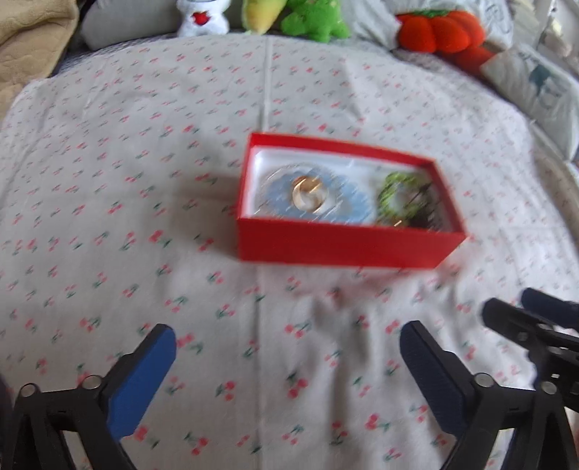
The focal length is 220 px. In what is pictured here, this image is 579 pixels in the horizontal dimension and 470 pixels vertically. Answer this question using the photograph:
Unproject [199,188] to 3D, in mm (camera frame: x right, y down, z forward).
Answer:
(-85, -52, 236)

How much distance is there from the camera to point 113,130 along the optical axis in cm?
27.3

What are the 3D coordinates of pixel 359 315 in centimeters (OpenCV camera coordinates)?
(5.3, 5.5, 19.5)

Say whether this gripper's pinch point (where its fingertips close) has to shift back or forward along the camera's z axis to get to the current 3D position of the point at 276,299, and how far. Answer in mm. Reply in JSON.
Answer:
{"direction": "forward", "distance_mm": 63}

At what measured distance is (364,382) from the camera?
167 millimetres

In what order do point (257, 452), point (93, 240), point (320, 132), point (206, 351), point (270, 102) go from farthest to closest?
1. point (270, 102)
2. point (320, 132)
3. point (93, 240)
4. point (206, 351)
5. point (257, 452)

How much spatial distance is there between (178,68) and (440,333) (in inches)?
19.21

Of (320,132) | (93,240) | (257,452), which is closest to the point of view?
(257,452)

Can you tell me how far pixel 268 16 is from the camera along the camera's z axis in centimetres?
44.4

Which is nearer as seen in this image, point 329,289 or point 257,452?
point 257,452

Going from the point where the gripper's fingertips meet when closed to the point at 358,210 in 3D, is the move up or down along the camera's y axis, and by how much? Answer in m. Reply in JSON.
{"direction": "up", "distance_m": 0.060}

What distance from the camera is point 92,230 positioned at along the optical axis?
0.20 metres

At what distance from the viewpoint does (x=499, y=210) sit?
282mm

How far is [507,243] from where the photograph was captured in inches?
9.91

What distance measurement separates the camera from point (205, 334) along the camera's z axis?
0.559 ft

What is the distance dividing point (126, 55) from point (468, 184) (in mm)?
602

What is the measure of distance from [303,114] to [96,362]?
0.34m

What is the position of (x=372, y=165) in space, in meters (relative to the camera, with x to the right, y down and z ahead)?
(0.077, -0.073, 0.232)

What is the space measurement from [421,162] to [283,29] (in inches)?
20.18

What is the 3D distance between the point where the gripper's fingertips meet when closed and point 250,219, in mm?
65

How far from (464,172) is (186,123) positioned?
37.8cm

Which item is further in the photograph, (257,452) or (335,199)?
(335,199)

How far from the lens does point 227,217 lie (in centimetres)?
22.6

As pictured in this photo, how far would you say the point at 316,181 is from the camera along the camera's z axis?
19.8cm

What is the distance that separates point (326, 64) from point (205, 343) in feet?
1.42

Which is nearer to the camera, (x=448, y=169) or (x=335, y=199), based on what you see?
(x=335, y=199)

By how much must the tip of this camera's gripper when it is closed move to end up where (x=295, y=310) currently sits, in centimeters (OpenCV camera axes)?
(0.4, 1.5, 6.1)
